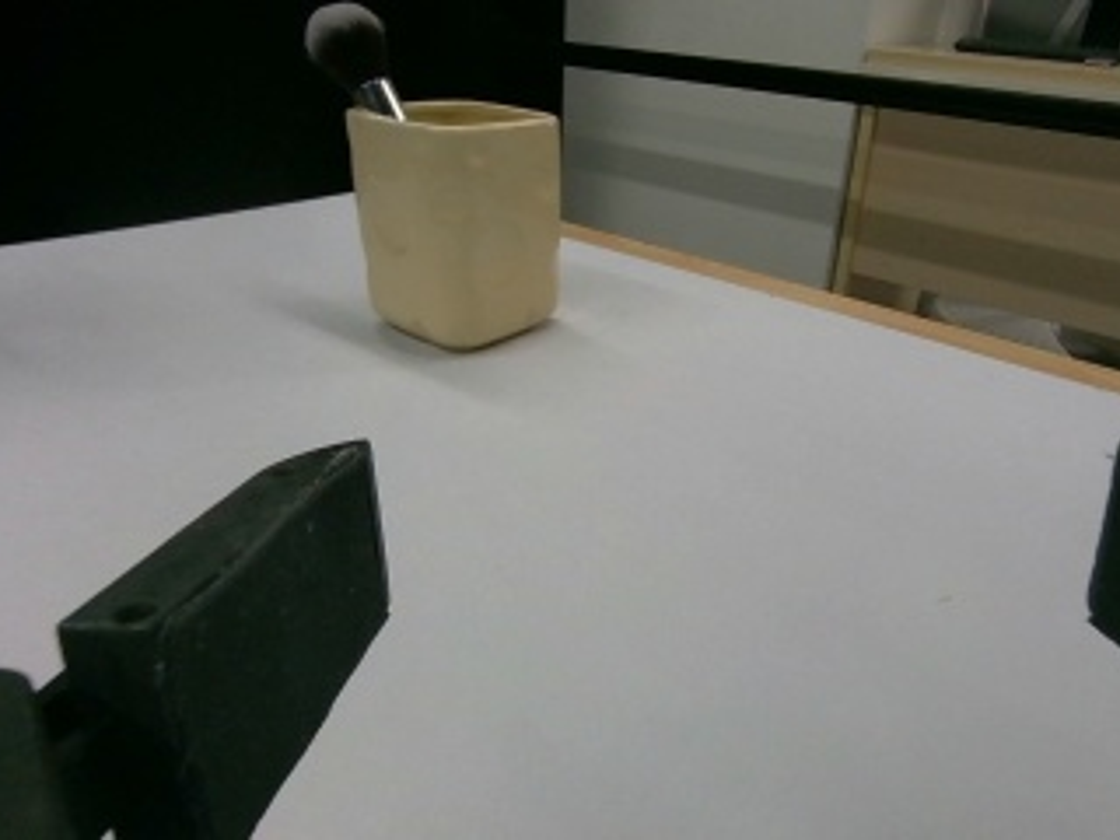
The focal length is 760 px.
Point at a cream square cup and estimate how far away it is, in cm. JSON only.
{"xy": [453, 222], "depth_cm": 35.4}
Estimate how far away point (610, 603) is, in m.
0.23
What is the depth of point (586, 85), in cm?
174.6
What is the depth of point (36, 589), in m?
0.22
